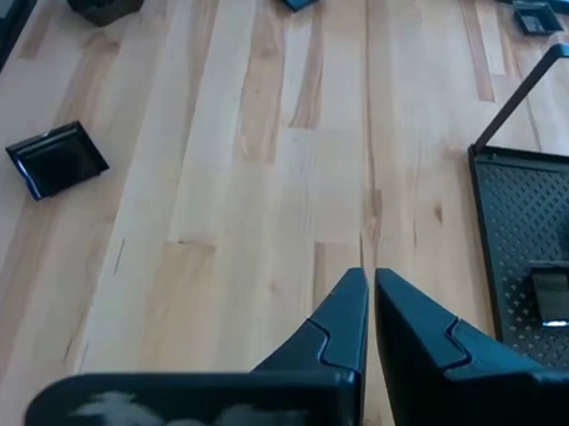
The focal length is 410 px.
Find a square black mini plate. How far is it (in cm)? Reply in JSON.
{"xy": [57, 159], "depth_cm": 35.1}
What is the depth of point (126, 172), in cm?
37.4
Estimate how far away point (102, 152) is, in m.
0.378
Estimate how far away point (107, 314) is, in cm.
32.0
